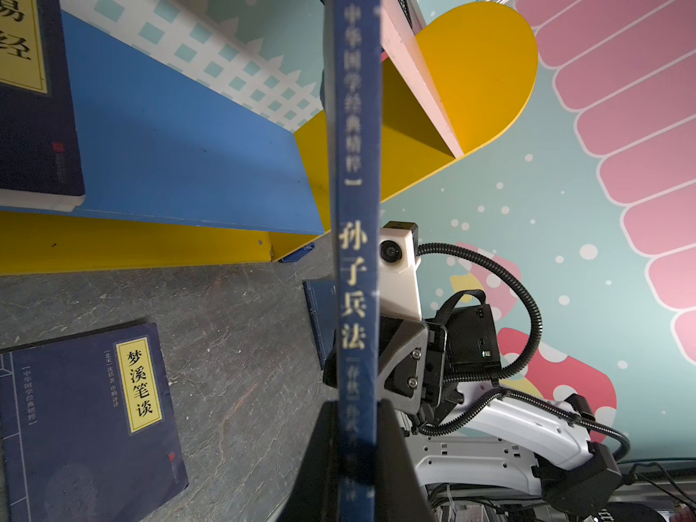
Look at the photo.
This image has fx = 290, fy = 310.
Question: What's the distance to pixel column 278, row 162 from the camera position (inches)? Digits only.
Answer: 19.5

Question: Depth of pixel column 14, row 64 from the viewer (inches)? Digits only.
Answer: 8.3

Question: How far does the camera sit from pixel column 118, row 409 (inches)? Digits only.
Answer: 12.9

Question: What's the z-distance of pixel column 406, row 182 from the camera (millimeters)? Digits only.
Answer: 456

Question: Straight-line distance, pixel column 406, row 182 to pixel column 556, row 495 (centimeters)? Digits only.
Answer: 44.6

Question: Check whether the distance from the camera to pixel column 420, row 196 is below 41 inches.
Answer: yes

